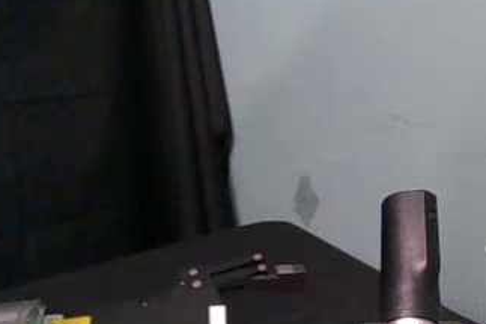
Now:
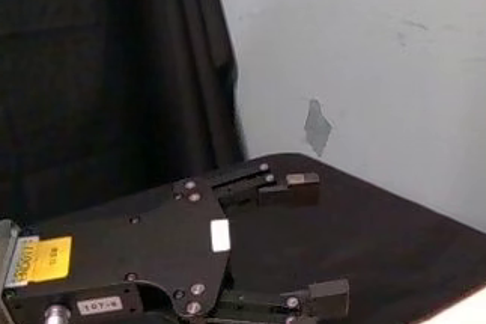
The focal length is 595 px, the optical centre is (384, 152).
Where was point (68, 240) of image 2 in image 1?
[88, 319]
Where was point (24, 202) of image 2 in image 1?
[25, 257]
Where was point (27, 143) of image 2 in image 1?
[32, 201]
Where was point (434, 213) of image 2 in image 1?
hidden
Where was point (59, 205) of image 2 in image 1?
[56, 261]
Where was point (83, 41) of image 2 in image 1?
[92, 107]
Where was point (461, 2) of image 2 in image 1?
[440, 104]
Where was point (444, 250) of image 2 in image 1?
out of view
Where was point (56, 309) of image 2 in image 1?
out of view
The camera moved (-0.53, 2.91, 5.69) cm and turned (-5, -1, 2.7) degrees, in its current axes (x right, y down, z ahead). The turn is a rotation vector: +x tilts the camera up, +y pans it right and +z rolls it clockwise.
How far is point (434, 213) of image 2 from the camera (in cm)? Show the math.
Match in image 1: hidden, so can't triangulate
Depth ≈ 58.8 cm
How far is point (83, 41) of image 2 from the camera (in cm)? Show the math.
Match in image 1: (92, 107)
Lens distortion: small
Corrected for the turn = (92, 107) rotated by (5, 1, -2.7) degrees = (99, 69)
Parallax in y = 69 − 41 = 28 px
Pixels from centre = 69 − 152 = -83 px
Depth = (focal length × move down − pixels from centre × move ahead) / parallax = (595 × 2.91 − (-83) × 5.69) / 28 = (1731.45 − (-472.27)) / 28 = 2203.72 / 28 = 78.7 cm
